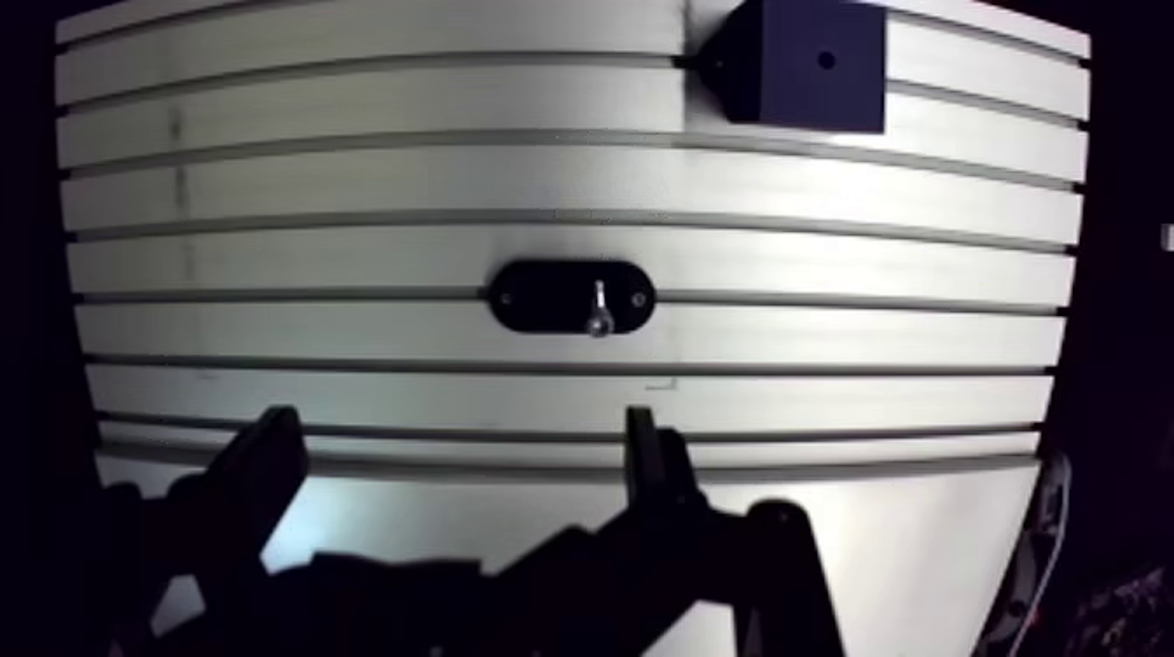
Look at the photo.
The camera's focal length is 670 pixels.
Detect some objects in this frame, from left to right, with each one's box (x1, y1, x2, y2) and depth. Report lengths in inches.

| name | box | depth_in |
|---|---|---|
| black oval plate | [487, 260, 657, 334] | 16.4 |
| metal eye bolt | [585, 281, 615, 337] | 15.1 |

